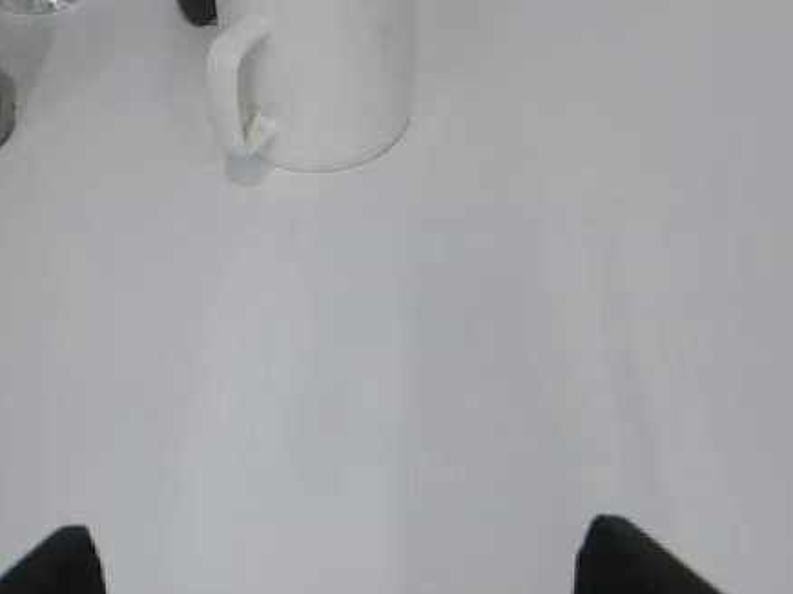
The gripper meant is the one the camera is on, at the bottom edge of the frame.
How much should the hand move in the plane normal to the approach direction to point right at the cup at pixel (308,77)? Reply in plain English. Aligning the claw with the cup at pixel (308,77) in the gripper frame takes 0.3in left and 1.6in up.
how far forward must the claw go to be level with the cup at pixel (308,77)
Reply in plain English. Only counting the approach direction, the cup at pixel (308,77) is forward of the fingertip plane by 12.0in.
